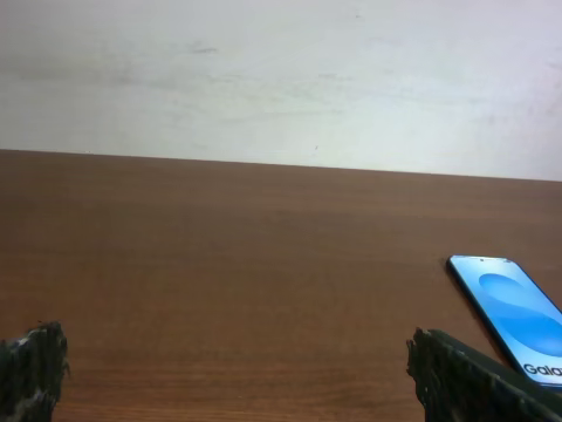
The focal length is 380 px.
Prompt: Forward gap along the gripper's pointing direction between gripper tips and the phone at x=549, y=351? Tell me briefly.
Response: It's 159 mm.

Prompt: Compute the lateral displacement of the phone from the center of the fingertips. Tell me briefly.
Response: 253 mm right or so.

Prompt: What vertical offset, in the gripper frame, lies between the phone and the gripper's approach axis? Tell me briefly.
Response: Roughly 168 mm down.

